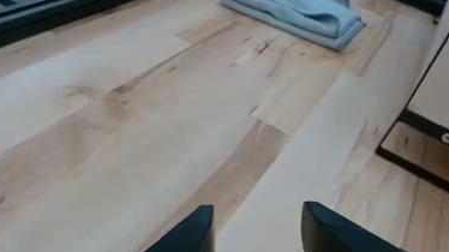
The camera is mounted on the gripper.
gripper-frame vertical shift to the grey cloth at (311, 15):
up: 5.2 centimetres
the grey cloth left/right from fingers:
right: 9.2 centimetres
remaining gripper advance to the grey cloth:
37.8 centimetres
